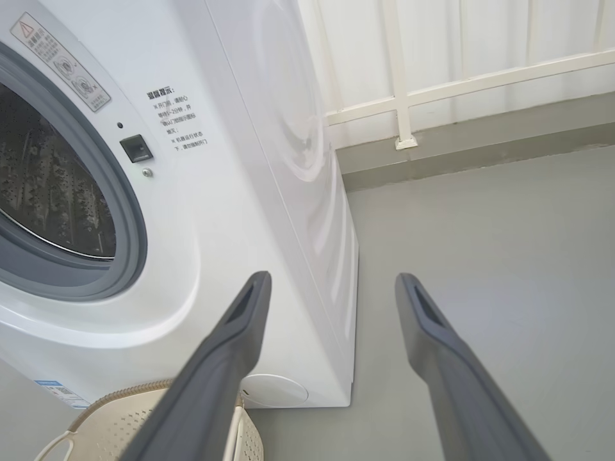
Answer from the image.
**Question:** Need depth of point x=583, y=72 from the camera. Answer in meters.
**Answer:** 0.862 m

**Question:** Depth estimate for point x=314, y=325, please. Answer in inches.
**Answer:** 13.9 in

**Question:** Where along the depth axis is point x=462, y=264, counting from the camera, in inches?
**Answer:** 24.8 in

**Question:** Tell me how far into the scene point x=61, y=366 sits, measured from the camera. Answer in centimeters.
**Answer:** 50.5 cm

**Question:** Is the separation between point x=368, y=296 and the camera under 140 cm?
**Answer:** yes

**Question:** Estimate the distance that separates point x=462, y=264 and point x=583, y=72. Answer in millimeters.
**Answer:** 786 mm

